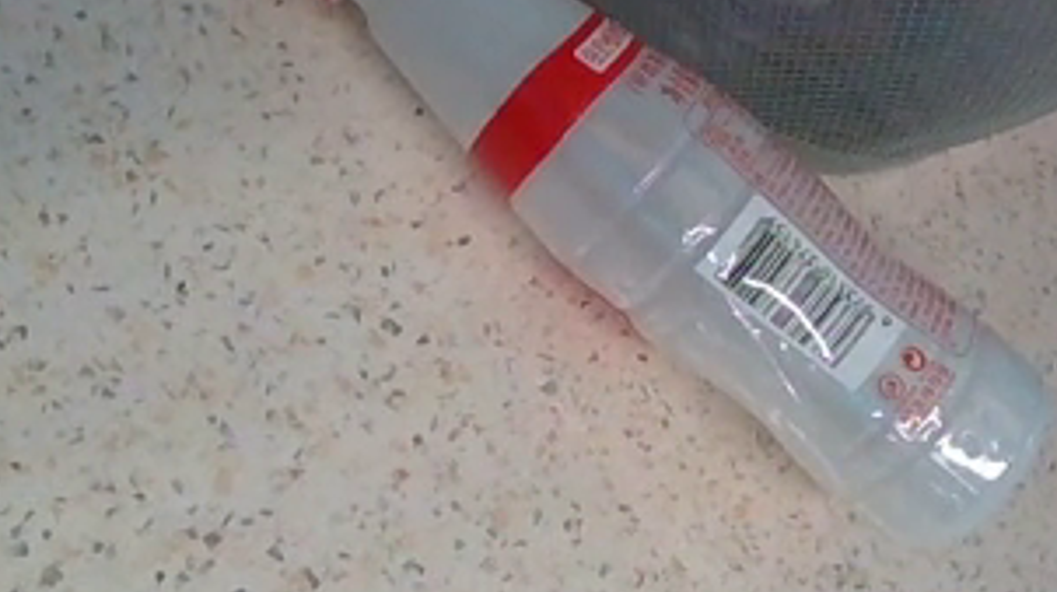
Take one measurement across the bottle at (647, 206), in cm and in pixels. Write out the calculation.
Actual size ≈ 5.1 cm
Edges: (584, 278), (737, 105)
Apparent size = √((737 - 584)² + (278 - 105)²) = 231 px
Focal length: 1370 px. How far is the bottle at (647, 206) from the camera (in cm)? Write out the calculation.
Distance from the camera = focal length · actual size / apparent size = 1370 · 5.1 / 231 = 30.2 cm
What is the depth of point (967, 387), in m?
0.309
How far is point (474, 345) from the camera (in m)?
0.307
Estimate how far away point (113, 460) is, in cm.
25.5
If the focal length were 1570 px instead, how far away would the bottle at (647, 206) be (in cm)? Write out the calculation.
Distance from the camera = focal length · actual size / apparent size = 1570 · 5.1 / 231 = 34.7 cm
